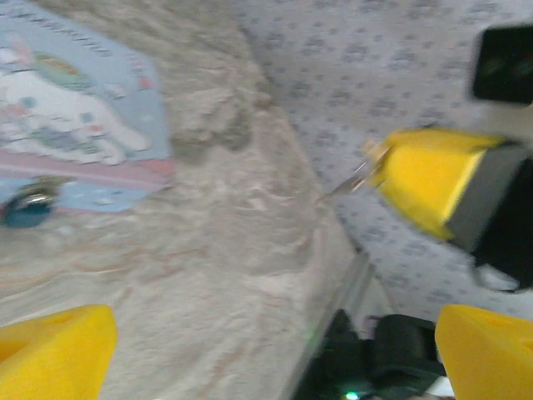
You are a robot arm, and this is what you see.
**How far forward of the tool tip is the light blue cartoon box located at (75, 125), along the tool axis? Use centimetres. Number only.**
14.7

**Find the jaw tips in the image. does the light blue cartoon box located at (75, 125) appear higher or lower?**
higher

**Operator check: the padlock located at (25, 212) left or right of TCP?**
left

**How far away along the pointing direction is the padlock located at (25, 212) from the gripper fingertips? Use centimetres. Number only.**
12.5

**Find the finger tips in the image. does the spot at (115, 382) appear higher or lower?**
lower

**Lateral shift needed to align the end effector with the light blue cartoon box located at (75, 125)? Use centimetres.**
left by 13.4

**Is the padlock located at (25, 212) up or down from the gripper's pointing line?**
down

